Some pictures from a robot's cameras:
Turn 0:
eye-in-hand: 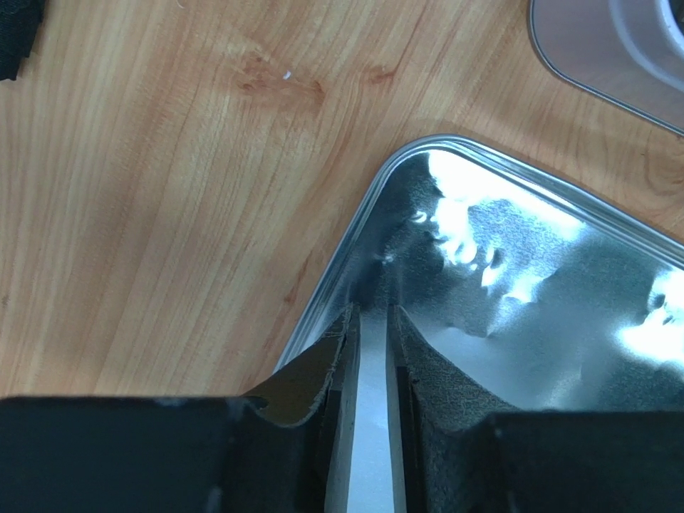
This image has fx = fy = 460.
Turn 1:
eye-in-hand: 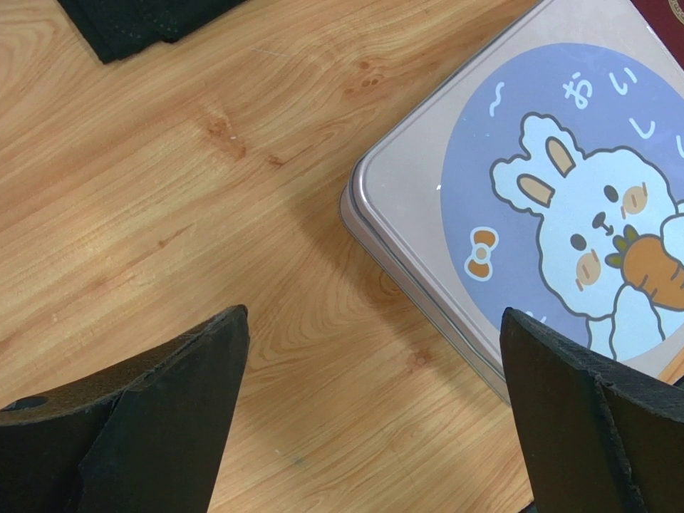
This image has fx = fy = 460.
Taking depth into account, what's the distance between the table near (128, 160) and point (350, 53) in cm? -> 13.9 cm
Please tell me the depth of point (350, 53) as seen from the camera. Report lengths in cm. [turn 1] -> 27.4 cm
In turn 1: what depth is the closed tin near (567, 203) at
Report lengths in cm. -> 21.9 cm
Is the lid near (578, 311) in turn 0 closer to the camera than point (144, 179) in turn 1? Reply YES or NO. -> YES
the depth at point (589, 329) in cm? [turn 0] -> 15.4 cm
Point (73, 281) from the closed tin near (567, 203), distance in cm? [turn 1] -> 25.7 cm
